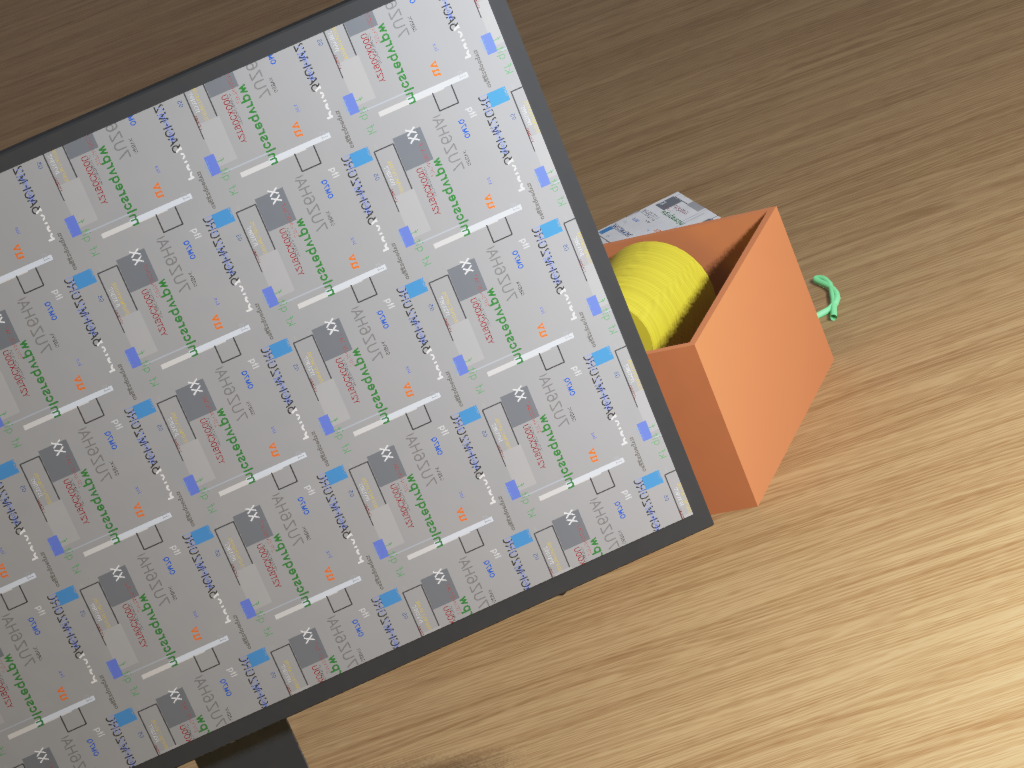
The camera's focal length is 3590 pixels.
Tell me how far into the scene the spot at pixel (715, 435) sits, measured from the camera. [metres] 2.3
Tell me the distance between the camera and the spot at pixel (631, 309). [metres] 2.4
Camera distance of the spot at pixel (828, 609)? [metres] 2.1
